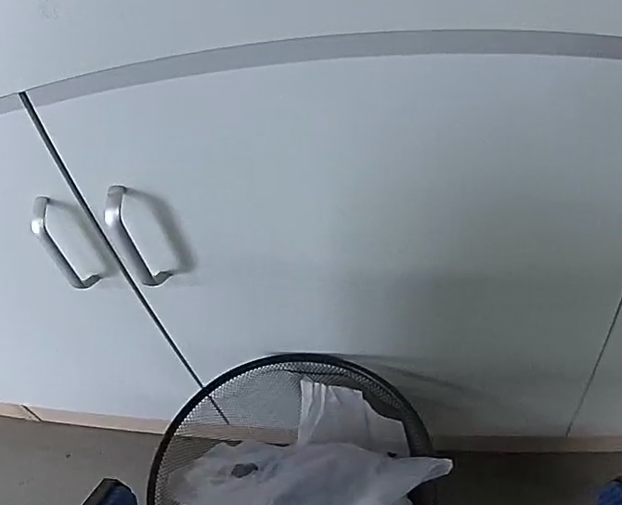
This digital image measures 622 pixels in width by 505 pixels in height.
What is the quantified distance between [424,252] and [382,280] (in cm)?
4.6

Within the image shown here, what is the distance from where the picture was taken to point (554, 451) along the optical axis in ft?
2.26

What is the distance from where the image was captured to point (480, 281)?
1.391ft

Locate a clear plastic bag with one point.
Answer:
[301, 493]

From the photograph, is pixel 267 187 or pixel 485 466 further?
pixel 485 466

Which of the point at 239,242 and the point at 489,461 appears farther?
the point at 489,461

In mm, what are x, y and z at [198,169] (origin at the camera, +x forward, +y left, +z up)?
(383, 77, 57)

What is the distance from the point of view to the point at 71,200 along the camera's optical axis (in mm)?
423

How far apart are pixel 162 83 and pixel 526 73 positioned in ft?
0.69

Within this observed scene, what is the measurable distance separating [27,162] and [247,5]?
0.761ft

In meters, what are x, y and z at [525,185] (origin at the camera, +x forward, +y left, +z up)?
(0.345, -0.135, 0.045)

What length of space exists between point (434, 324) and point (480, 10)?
292 mm

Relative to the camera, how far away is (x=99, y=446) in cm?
84.5

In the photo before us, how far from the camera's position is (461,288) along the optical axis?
17.08 inches

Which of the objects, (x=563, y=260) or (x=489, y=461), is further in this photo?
(x=489, y=461)

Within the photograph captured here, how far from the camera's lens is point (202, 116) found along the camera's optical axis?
13.75 inches

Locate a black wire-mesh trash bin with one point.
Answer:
(180, 482)

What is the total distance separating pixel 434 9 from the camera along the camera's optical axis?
0.813ft

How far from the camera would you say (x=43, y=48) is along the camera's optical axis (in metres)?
0.30
